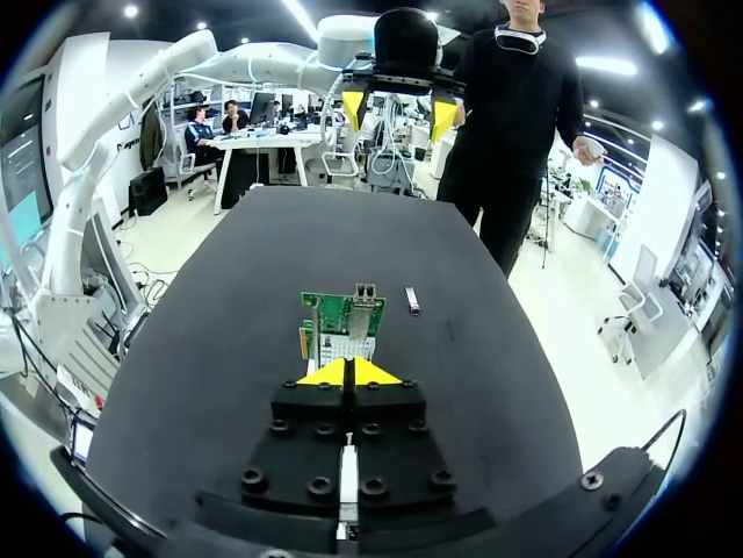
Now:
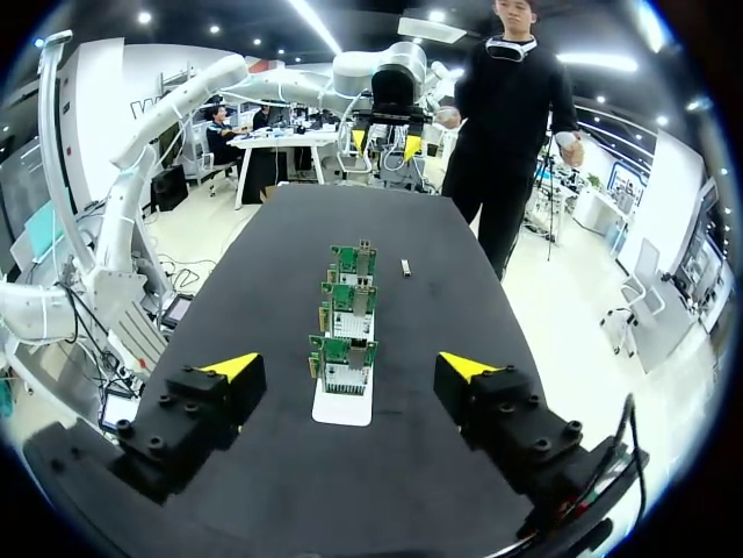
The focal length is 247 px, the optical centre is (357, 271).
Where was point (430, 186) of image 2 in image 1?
[419, 191]
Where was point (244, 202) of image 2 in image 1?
[223, 207]
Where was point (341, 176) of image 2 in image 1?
[326, 179]
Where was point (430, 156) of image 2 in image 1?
[418, 160]
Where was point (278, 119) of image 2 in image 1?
[261, 119]
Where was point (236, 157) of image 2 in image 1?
[216, 159]
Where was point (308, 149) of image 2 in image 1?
[291, 150]
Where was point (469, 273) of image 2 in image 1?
[490, 303]
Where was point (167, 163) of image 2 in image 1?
[147, 165]
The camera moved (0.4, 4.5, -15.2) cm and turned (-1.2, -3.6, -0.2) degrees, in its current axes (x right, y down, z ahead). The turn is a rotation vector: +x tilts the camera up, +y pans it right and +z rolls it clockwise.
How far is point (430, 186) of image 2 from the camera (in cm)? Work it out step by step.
Same point in image 1: (419, 191)
Lens distortion: small
With the camera's turn undone = (419, 191) rotated by (1.2, 3.6, 0.2) degrees = (437, 184)
Shift in x = 437 − 430 = 7 px, too small to triangulate
Estimated depth ≈ 288.9 cm
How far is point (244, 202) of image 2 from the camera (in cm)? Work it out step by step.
Same point in image 1: (223, 207)
Lens distortion: too large to triangulate
Estimated depth ≈ 254.4 cm
